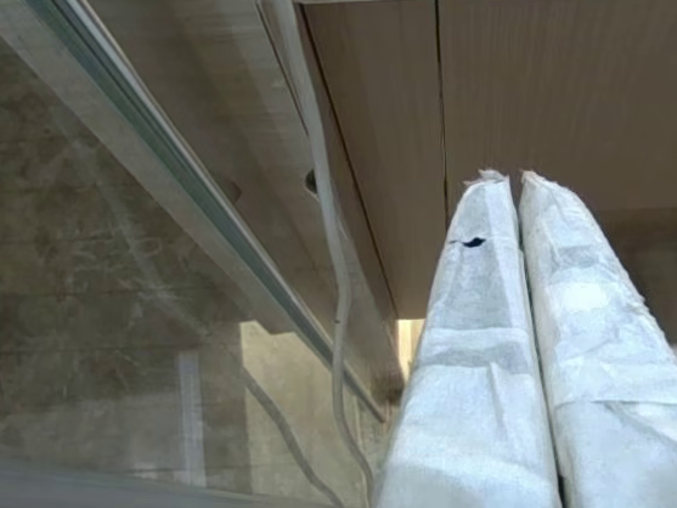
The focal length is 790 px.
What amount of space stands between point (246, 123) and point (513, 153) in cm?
19.1

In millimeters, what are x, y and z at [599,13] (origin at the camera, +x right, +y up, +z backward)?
(113, 105, -335)

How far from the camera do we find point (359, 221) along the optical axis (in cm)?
54.4

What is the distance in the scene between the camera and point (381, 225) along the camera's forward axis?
1.941 feet

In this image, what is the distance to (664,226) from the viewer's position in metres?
0.692

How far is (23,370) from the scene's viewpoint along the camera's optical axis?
105.7cm

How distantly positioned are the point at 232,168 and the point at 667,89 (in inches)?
8.90

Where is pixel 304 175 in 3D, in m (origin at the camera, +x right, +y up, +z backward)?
(-0.017, 0.037, -0.391)

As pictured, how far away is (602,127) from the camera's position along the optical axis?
440 millimetres

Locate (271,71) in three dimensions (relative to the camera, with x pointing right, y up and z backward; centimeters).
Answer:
(-2.6, 6.8, -30.4)

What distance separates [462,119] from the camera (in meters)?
0.431

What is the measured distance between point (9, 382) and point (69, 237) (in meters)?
0.198

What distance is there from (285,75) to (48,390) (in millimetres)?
848

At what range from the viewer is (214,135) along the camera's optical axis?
0.341 metres

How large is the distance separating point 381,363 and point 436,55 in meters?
0.452

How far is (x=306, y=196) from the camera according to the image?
16.22 inches

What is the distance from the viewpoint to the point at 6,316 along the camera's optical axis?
1085 millimetres
